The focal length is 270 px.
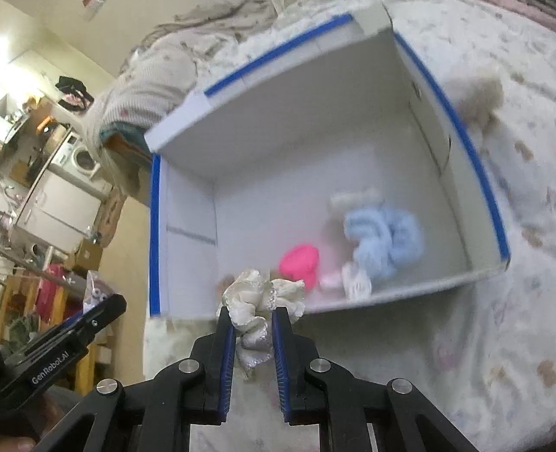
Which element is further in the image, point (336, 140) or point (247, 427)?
point (336, 140)

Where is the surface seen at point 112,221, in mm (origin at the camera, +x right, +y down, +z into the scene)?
(-1509, -68, 2113)

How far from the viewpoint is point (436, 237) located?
24.5cm

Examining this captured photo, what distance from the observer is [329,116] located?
1.030 feet

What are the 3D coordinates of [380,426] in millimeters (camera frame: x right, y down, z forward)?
(33, 60, 60)

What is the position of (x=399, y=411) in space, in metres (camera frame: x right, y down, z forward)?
(0.035, 0.050, 0.055)

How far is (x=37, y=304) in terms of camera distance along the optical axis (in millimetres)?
1263

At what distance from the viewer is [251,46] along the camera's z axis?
848 mm

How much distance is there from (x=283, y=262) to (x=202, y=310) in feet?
0.440

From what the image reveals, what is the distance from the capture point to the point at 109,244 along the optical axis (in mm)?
1915

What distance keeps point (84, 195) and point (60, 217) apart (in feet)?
1.379

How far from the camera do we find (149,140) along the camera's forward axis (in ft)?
1.090

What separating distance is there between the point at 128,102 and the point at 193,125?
42.6 centimetres

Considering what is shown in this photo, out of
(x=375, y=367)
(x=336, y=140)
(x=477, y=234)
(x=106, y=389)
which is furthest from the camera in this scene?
(x=336, y=140)

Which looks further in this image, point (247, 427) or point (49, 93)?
point (49, 93)

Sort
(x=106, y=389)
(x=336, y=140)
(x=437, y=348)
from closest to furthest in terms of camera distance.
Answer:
(x=106, y=389), (x=437, y=348), (x=336, y=140)

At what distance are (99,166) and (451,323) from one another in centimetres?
117.7

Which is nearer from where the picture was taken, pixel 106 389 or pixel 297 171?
pixel 106 389

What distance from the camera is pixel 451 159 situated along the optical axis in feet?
0.683

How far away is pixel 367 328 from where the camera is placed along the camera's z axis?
0.247 meters

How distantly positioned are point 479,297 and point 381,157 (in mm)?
191

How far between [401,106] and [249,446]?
0.451 m

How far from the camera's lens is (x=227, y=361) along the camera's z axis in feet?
0.268
